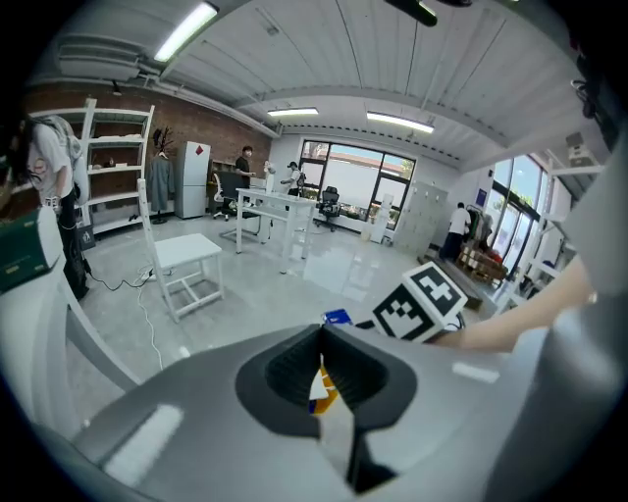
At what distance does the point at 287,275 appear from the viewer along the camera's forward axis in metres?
1.575

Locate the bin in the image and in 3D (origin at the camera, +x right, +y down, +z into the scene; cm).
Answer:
(322,388), at (1.6, 60.5, 50.8)

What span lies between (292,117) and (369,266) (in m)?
4.367

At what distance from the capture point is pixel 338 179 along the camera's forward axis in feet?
14.248

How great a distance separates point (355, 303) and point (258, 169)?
16.064 feet

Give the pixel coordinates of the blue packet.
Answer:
(337,318)

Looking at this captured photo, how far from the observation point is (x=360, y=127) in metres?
3.210

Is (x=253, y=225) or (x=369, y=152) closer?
(x=253, y=225)

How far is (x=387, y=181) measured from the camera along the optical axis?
3859 millimetres

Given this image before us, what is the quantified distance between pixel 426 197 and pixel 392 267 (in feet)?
7.153

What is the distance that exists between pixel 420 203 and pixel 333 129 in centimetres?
320.5

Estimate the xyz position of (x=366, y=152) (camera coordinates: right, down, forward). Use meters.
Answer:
(1.413, -2.906, 3.802)

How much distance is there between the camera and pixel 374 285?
1765mm

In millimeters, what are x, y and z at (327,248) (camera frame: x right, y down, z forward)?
(155, -36, 2622)

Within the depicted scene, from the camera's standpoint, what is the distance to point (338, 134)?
3.646 m

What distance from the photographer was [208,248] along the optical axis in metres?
0.847

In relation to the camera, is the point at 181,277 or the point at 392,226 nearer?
the point at 181,277

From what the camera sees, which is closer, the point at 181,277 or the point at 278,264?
the point at 181,277

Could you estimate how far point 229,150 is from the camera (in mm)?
3084
